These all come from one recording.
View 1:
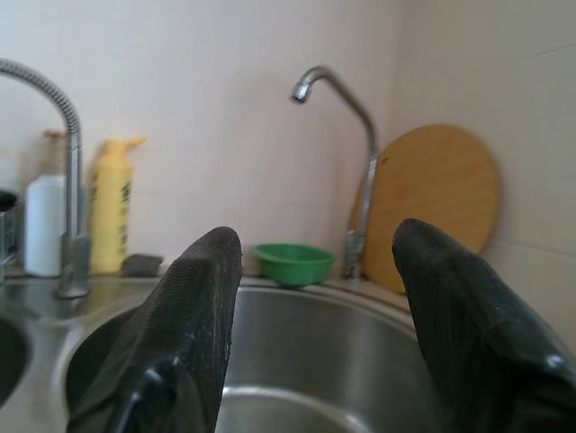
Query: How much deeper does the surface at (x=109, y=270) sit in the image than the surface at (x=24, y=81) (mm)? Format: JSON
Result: {"answer_mm": 136}
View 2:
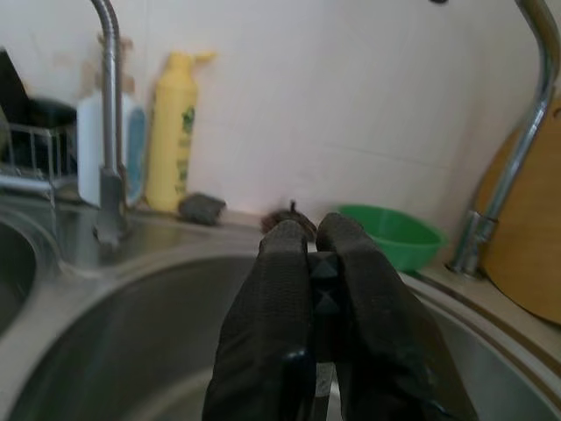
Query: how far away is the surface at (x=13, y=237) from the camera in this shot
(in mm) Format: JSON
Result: {"answer_mm": 354}
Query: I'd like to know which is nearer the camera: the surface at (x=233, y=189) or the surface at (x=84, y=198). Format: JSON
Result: {"answer": "surface at (x=84, y=198)"}
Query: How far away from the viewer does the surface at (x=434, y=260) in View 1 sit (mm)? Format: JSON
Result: {"answer_mm": 77}
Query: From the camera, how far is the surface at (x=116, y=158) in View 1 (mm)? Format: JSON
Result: {"answer_mm": 524}
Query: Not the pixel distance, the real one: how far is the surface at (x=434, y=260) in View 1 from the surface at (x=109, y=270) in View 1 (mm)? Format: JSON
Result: {"answer_mm": 547}
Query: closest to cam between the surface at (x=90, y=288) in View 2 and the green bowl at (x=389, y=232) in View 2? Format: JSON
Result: {"answer": "surface at (x=90, y=288) in View 2"}
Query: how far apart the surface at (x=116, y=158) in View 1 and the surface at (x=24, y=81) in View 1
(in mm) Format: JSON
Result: {"answer_mm": 149}
